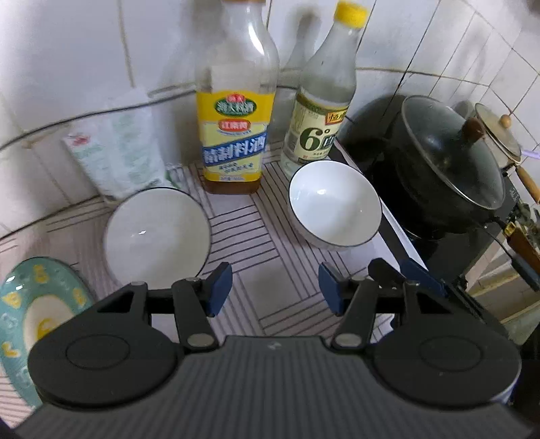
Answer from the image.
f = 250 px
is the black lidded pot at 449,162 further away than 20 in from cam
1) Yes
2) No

2

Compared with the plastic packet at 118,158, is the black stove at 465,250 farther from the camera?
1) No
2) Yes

2

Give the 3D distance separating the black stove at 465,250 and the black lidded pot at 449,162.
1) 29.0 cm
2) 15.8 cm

1

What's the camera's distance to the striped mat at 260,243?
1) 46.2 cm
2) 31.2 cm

2

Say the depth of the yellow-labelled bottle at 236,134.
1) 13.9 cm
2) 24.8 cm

2

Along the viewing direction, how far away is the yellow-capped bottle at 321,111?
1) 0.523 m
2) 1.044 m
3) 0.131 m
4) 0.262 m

4

